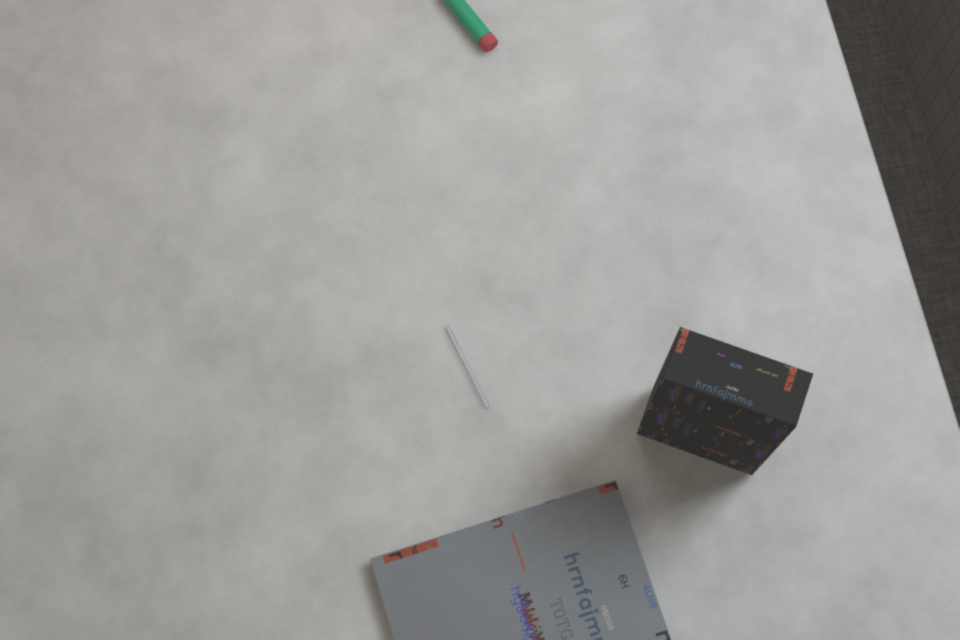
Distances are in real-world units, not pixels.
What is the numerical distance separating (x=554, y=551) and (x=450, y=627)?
0.098 meters

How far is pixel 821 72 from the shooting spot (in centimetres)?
134.9

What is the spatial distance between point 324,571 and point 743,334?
0.381m

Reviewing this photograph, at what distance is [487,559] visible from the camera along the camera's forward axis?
1225 millimetres

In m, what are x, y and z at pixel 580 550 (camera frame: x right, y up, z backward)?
(0.077, -0.176, -1.227)

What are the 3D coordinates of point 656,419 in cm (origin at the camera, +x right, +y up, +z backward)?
(13.2, -7.4, -119.8)

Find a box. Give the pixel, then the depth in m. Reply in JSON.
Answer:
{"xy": [723, 402], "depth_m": 1.087}

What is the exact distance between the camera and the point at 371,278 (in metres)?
1.300

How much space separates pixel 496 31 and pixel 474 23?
2.4 centimetres

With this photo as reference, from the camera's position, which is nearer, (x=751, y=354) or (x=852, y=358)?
(x=751, y=354)

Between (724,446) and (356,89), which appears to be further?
(356,89)

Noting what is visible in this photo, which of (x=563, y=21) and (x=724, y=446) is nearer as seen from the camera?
(x=724, y=446)

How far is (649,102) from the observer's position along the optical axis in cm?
134.2

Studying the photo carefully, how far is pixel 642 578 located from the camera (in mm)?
1222

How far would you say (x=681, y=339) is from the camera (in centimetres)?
109.5

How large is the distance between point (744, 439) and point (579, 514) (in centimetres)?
15.1

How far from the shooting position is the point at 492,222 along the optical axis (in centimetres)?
131.3

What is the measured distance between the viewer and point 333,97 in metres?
1.343
